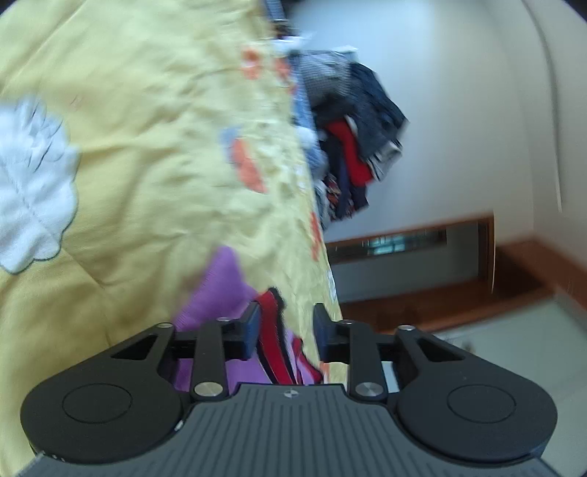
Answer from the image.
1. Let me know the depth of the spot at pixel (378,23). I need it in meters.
1.853 meters, roughly.
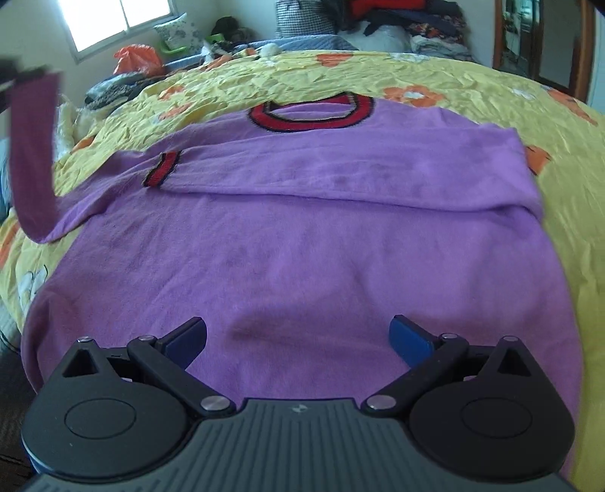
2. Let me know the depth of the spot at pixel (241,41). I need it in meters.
2.168 meters, roughly.
